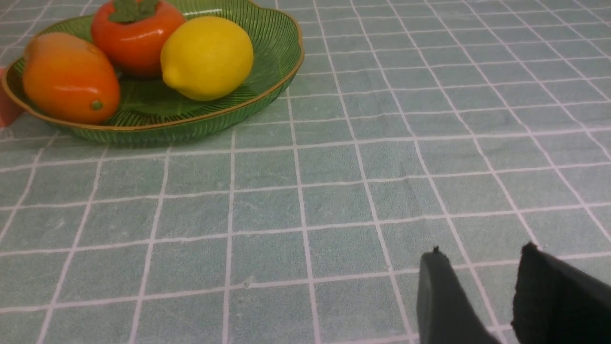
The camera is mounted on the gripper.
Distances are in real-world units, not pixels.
direct distance point [261, 230]–point [263, 119] ... 13 cm
direct distance point [316, 220]–point [464, 208] ... 10 cm
direct distance point [570, 203]–point [152, 140] ... 30 cm
point [570, 203] depth estimate ... 30 cm
point [152, 140] minus point [407, 268] depth ... 7 cm
camera depth of point [263, 119] ... 37 cm
